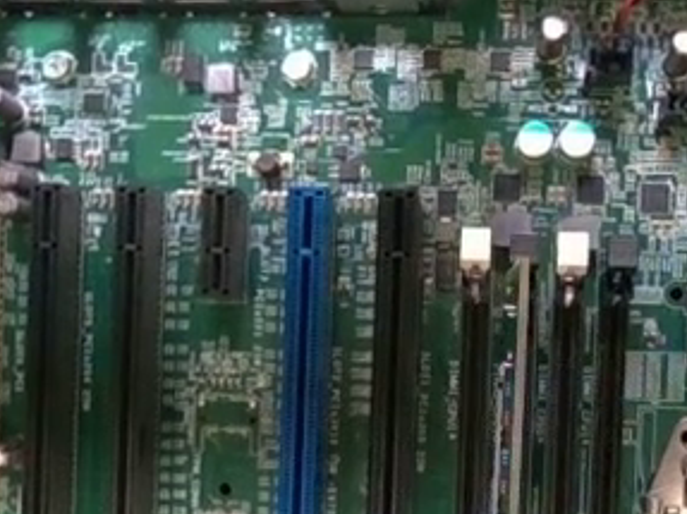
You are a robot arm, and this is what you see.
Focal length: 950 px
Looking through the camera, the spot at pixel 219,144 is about 23.2 cm away.
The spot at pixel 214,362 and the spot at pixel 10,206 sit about 5.8 cm from each other.
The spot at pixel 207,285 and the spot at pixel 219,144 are 3.5 cm apart.
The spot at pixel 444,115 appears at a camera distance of 22.3 cm.
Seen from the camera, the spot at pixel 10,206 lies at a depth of 22.6 cm.
